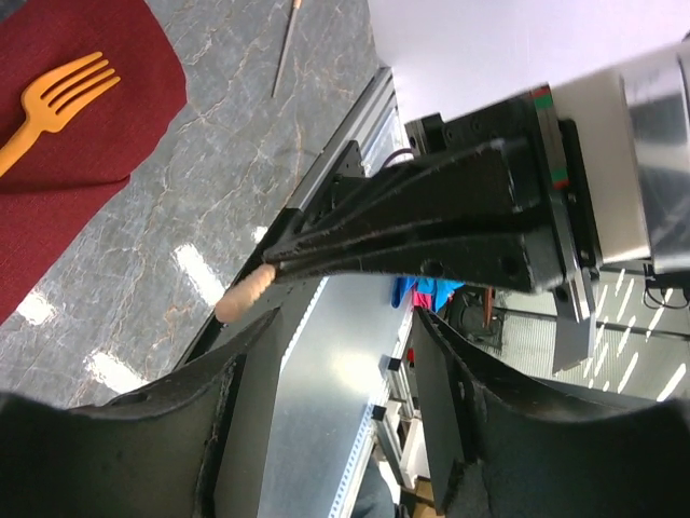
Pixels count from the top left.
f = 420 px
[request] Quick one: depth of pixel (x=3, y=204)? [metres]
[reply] It's about 0.191m away.
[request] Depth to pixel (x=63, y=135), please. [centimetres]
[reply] About 22.0cm from the camera.
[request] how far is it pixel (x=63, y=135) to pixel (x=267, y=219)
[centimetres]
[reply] I get 23.9cm.
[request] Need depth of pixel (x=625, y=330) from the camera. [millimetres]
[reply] Approximately 3855mm.
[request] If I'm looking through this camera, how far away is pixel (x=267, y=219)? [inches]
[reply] 17.7in or so.
